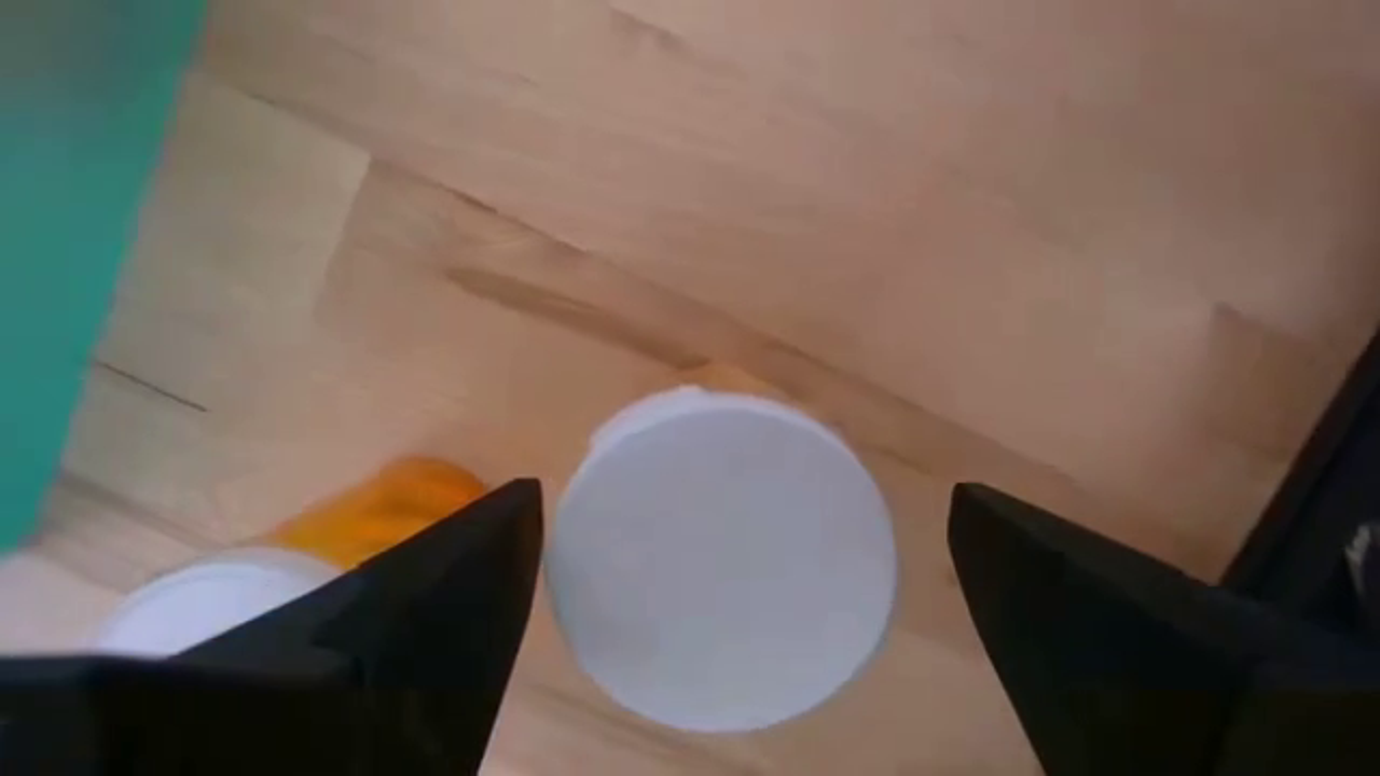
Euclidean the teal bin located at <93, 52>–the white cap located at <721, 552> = 17 cm
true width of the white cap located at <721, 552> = 4 cm
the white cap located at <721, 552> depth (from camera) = 9 cm
